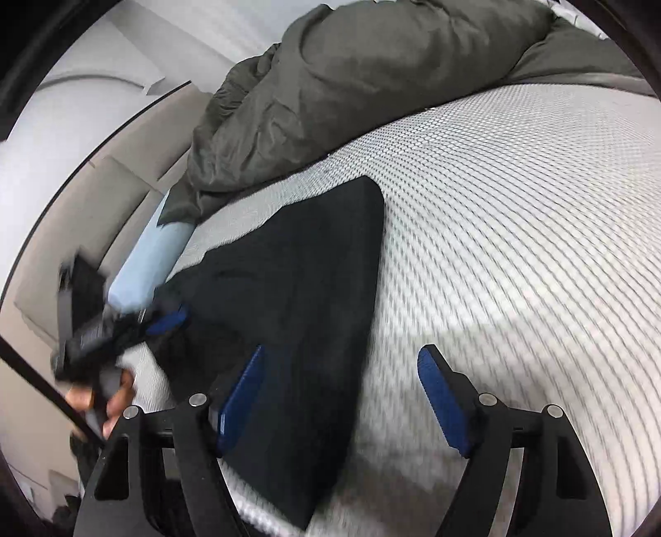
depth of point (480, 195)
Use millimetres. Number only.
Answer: 205
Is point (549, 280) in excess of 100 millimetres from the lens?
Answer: yes
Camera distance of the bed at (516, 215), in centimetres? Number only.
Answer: 17.2
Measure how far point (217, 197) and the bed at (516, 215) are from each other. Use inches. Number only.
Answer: 31.7
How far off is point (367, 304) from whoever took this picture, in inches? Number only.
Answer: 7.9
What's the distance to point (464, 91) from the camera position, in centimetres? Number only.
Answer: 32.5
